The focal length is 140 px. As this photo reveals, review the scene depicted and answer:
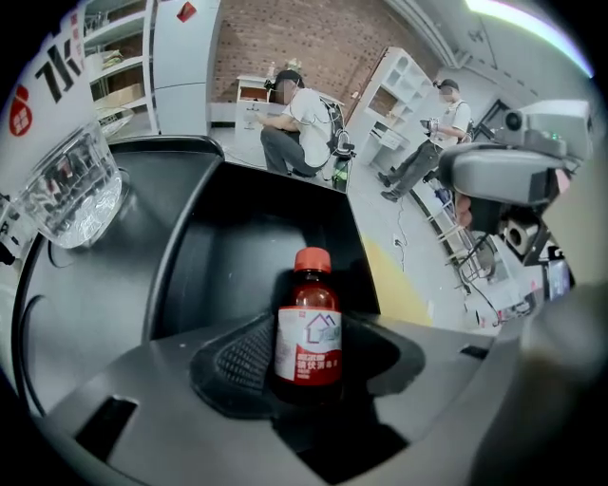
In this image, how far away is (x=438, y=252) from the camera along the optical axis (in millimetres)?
1723

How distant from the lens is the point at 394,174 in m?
1.901

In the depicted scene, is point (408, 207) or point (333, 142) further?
point (408, 207)

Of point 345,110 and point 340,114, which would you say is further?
point 345,110

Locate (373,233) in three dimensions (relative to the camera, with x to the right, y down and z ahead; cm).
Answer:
(67.5, -8.4, 136.2)

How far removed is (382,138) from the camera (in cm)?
155.2

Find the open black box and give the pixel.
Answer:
(256, 219)

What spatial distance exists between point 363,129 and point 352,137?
255 millimetres

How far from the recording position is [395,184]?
6.999 feet

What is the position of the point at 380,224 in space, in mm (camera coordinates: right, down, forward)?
(810, -186, 1468)

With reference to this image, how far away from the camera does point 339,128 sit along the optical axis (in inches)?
35.83

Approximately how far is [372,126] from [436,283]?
2260mm

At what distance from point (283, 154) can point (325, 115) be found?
419 millimetres

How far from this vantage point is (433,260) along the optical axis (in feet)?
5.088

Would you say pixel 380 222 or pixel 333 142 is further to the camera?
pixel 380 222

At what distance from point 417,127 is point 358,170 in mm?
1558

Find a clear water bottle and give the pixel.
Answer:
(71, 185)

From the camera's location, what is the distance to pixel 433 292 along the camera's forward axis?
4.123ft

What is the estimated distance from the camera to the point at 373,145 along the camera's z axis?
1.896 metres
